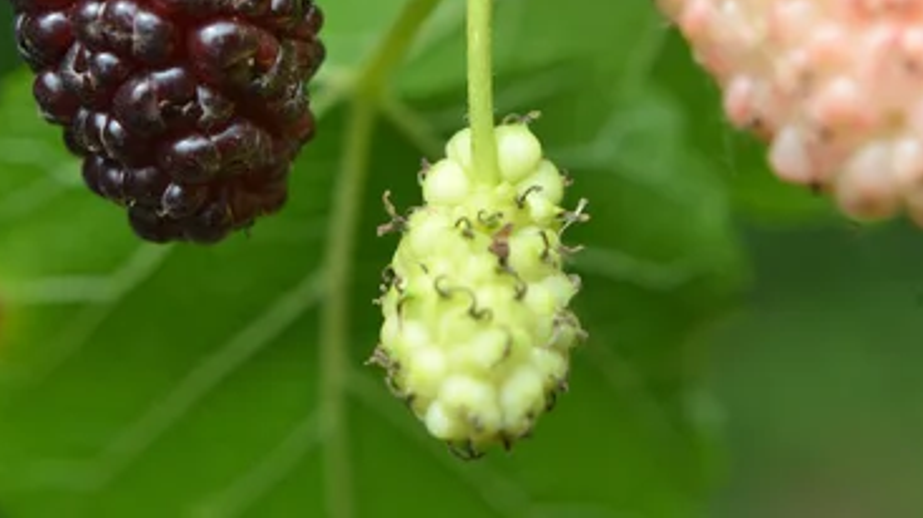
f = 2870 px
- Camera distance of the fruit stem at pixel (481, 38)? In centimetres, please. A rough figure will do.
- ~12 cm
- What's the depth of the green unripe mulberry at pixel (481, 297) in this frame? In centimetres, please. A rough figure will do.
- ~12 cm
